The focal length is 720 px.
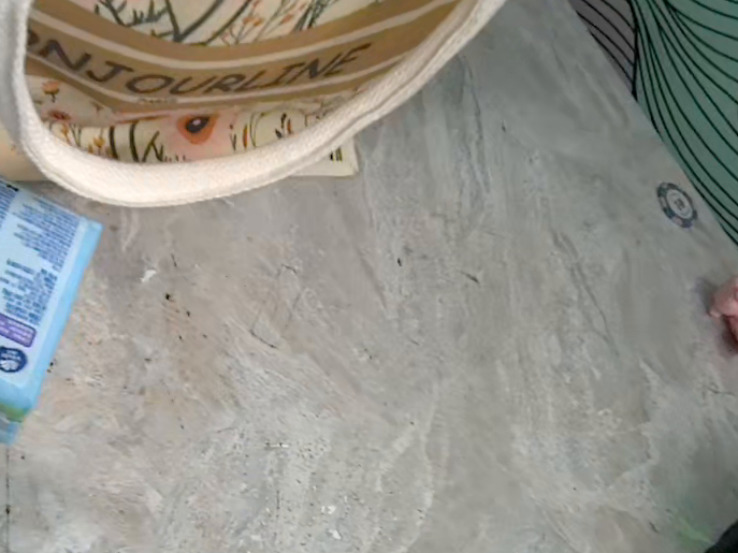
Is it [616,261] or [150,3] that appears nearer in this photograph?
[150,3]

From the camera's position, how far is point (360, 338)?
0.457 meters

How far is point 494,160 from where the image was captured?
60.9 centimetres

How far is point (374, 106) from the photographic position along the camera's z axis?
0.357 metres

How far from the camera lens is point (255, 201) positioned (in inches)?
18.02

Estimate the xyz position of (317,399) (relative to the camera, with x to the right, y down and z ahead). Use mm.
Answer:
(-32, 68, 420)

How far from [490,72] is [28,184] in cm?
41.2

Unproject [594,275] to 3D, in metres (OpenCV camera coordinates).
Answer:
(0.157, 0.003, 0.611)

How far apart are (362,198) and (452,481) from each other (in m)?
0.183

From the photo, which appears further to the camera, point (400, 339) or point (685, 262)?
point (685, 262)

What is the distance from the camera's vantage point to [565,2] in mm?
777

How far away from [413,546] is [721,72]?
56.0 cm

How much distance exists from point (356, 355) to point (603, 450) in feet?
0.614

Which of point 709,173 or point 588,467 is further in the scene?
point 709,173

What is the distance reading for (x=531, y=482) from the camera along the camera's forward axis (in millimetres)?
483

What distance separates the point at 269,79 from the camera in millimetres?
344

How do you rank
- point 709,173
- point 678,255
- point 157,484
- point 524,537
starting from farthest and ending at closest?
point 709,173 → point 678,255 → point 524,537 → point 157,484

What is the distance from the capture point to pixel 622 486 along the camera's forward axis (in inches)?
20.70

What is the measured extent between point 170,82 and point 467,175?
0.306 metres

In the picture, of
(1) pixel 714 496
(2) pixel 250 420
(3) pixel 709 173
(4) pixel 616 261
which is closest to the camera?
(2) pixel 250 420

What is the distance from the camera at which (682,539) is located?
0.535 meters

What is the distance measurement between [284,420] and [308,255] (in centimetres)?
10.7

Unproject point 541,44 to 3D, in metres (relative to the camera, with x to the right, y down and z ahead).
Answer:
(0.139, -0.188, 0.726)
